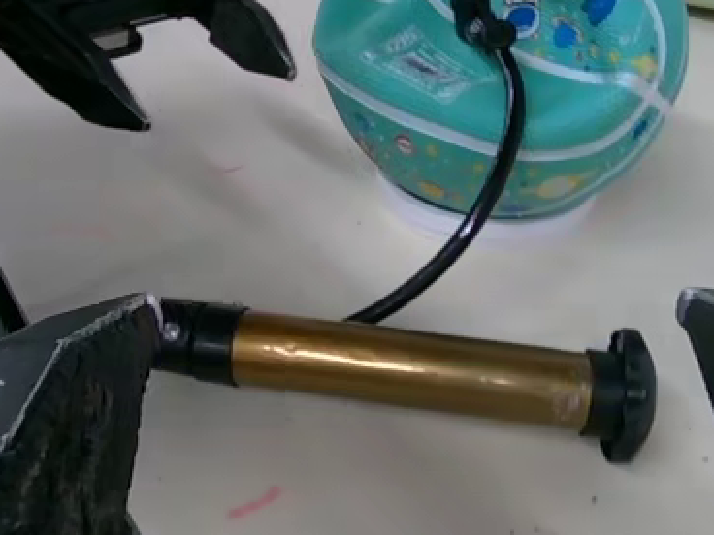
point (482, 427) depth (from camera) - 28.0 cm
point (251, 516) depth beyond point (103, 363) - 17.0 cm
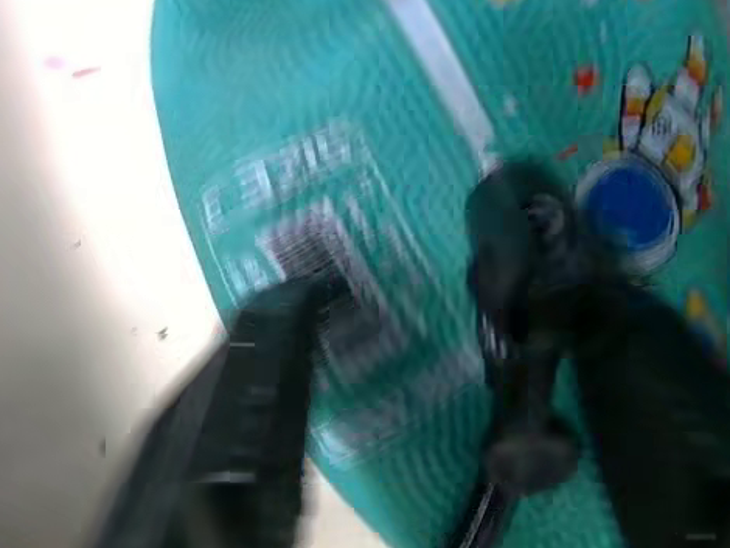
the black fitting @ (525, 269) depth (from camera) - 7.8 cm
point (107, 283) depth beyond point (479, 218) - 9.5 cm
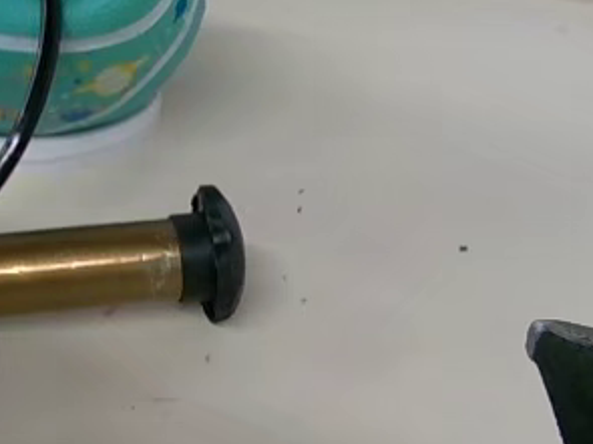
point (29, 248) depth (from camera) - 25.3 cm
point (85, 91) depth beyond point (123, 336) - 6.4 cm
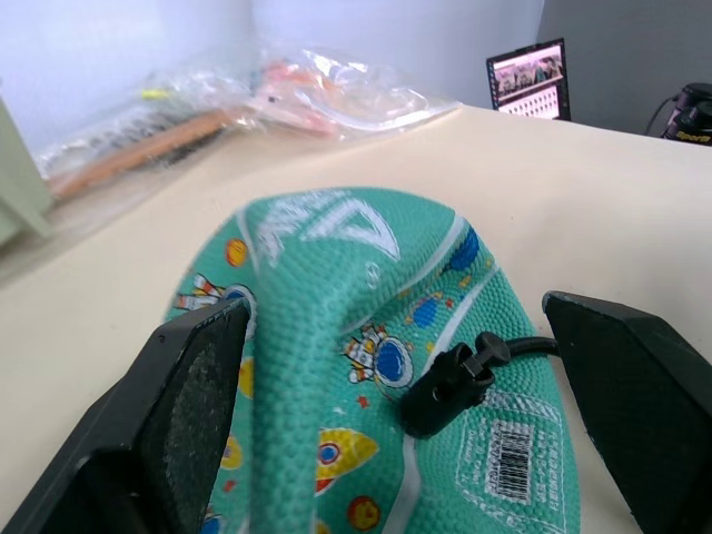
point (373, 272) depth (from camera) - 10.2 cm
